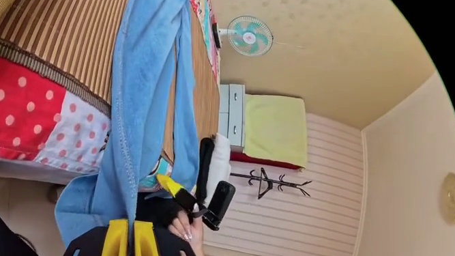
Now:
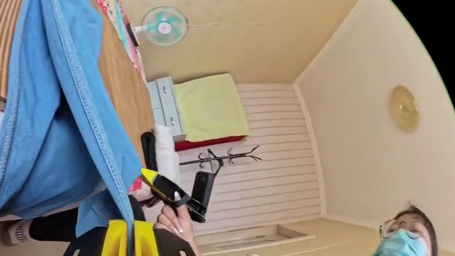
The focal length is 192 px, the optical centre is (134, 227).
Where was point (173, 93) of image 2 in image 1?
[243, 102]
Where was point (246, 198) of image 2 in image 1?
[283, 228]
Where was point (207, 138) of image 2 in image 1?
[264, 157]
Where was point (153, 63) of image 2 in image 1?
[231, 68]
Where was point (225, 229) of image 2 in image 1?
[252, 252]
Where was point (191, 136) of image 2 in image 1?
[249, 150]
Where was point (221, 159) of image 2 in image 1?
[271, 182]
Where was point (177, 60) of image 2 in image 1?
[255, 72]
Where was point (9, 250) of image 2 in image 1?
[50, 207]
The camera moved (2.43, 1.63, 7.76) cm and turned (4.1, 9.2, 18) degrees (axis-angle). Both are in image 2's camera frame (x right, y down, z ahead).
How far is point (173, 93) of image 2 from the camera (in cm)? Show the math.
Same point in image 1: (243, 102)
Lens distortion: too large to triangulate
Depth ~ 250.8 cm
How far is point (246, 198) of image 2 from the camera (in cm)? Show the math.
Same point in image 1: (283, 228)
Lens distortion: too large to triangulate
Depth ~ 304.5 cm
